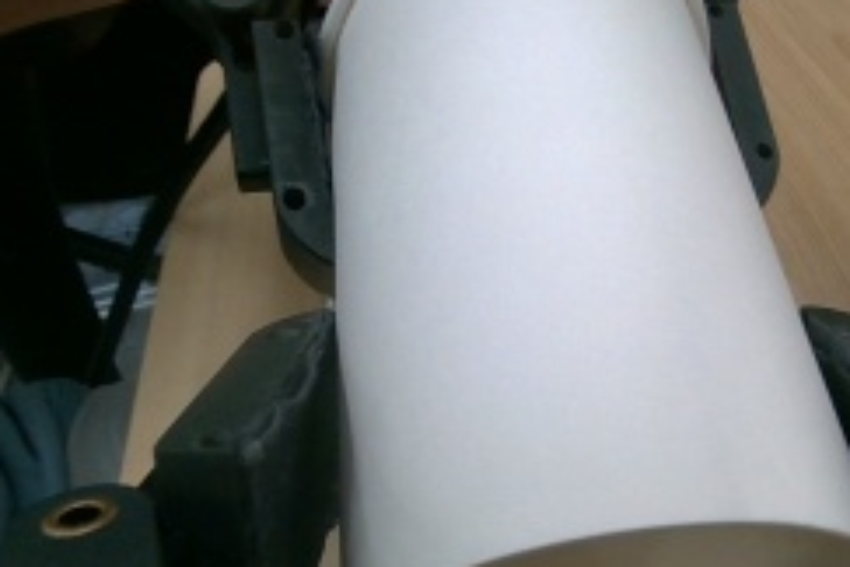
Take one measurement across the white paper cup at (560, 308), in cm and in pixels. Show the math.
Physical span ≈ 4.9 cm
Opposite edges: (342, 316), (789, 300)
Apparent span = √((789 - 342)² + (316 - 300)²) = 447 px
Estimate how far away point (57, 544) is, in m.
0.062
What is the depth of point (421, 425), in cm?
7.0
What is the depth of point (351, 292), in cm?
8.6
